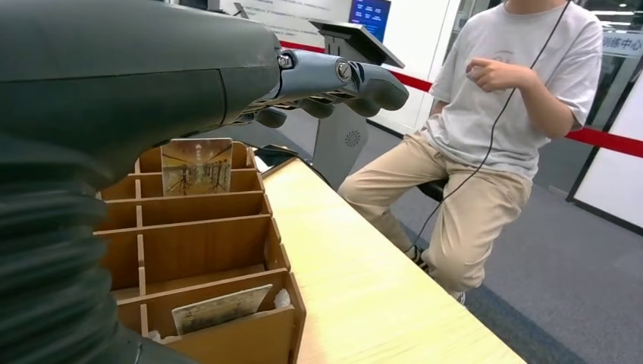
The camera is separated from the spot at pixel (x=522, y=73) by 69.4 centimeters.
